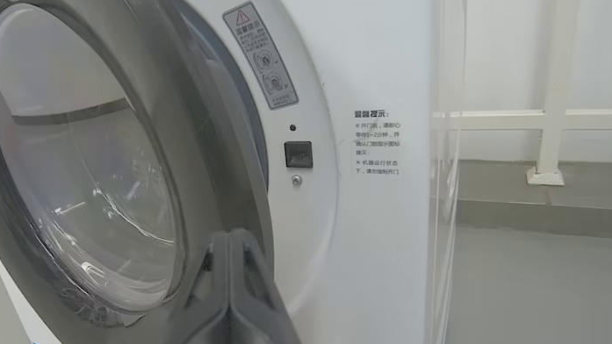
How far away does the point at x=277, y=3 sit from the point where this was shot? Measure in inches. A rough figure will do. I'd estimate 12 inches.
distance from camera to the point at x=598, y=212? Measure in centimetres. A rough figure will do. 106 centimetres from the camera.
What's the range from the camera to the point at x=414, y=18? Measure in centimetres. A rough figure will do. The point at x=414, y=18 sits about 28 centimetres away.
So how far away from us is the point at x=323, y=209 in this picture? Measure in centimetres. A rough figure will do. The depth is 36 centimetres.
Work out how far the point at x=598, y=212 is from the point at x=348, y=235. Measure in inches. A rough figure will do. About 36 inches apart.
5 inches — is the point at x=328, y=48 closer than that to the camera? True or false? False
